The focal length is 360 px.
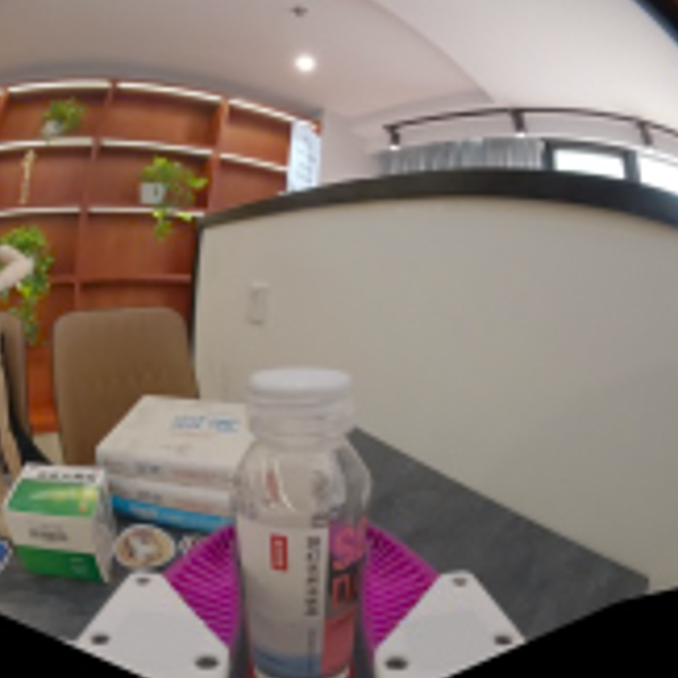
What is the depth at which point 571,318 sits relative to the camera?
35.7 cm

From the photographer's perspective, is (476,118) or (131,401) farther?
(476,118)

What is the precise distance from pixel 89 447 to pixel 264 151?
239.2 cm

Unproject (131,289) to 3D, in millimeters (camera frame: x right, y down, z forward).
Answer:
(-1293, -346, 2013)

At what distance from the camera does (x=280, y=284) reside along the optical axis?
0.801 meters

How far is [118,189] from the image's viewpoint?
5.985ft

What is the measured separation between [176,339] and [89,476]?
0.747 metres

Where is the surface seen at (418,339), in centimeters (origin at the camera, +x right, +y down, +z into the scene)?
(11.8, -0.2, 53.3)

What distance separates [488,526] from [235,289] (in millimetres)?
842

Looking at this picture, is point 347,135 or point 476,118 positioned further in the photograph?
point 347,135

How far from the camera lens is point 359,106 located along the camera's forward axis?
235.3 centimetres

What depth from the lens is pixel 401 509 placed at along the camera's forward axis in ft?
1.299

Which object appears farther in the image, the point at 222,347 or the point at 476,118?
the point at 476,118

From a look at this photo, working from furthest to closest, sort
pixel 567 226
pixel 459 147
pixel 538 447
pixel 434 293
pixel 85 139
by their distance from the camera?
pixel 459 147, pixel 85 139, pixel 434 293, pixel 538 447, pixel 567 226

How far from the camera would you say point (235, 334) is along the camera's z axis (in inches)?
38.46

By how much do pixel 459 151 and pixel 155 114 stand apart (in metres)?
2.061

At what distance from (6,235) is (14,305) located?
1.563ft

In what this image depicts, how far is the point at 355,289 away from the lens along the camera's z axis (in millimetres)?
627

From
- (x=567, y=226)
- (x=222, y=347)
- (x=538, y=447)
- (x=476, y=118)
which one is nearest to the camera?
(x=567, y=226)

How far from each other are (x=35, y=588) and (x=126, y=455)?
16.5 cm

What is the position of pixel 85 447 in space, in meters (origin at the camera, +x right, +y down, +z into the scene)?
(-0.626, 0.257, 0.712)

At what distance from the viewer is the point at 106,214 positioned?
180.3 cm

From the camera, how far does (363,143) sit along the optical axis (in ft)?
8.849
